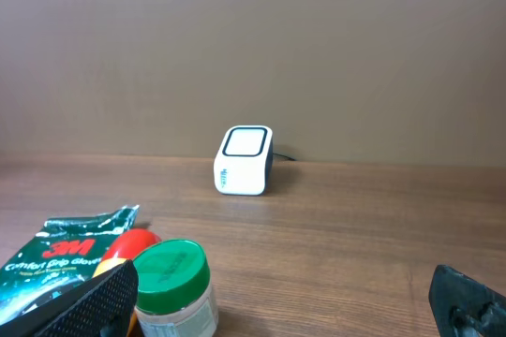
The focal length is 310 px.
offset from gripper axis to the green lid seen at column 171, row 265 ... 8.7 cm left and 9.2 cm down
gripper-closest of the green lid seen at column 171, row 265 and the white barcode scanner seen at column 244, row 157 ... The green lid
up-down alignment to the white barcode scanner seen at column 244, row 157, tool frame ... 12.8 cm down
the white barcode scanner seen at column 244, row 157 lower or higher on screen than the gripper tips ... Higher
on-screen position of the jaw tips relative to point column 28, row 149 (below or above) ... Below
